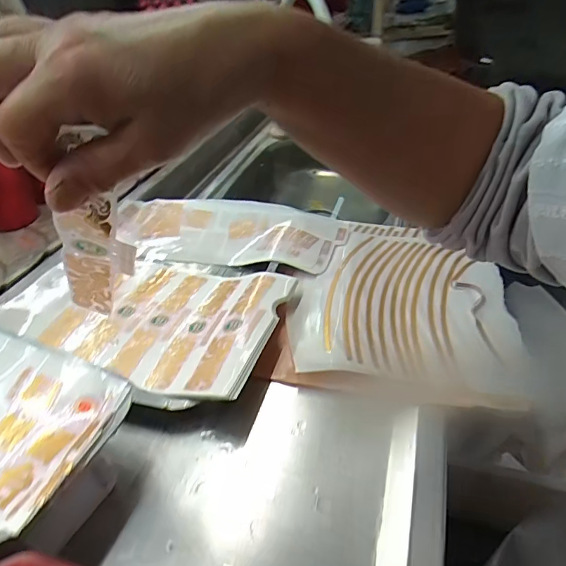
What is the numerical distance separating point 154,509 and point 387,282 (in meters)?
0.373

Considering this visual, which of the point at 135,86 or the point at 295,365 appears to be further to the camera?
the point at 295,365

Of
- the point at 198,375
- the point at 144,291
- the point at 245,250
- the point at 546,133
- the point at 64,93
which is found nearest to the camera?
the point at 64,93

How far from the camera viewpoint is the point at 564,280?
0.846 feet

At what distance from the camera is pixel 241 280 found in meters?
0.534

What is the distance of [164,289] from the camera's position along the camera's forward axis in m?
0.544

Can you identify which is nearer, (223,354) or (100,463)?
(100,463)

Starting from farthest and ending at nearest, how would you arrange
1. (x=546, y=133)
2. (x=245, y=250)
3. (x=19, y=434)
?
1. (x=245, y=250)
2. (x=19, y=434)
3. (x=546, y=133)

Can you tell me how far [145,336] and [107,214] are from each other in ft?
0.874

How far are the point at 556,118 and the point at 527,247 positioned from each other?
0.074m

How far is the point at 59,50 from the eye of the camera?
17.0 cm

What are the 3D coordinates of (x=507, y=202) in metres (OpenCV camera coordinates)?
(0.135, -0.048, 0.270)

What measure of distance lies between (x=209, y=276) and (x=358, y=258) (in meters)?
0.191

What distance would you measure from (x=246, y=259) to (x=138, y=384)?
8.87 inches

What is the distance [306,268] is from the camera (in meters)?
0.555

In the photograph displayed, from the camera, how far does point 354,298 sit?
0.513 metres

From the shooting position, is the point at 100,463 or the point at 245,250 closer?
the point at 100,463

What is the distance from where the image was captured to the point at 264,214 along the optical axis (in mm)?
650

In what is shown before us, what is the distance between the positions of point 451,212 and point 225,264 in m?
0.341

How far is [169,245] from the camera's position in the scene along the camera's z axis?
623 mm

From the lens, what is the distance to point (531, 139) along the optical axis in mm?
256

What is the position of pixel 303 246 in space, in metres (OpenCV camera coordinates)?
(0.027, -0.048, 0.583)

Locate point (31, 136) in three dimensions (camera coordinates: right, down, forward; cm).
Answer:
(-10.6, -6.2, 18.2)
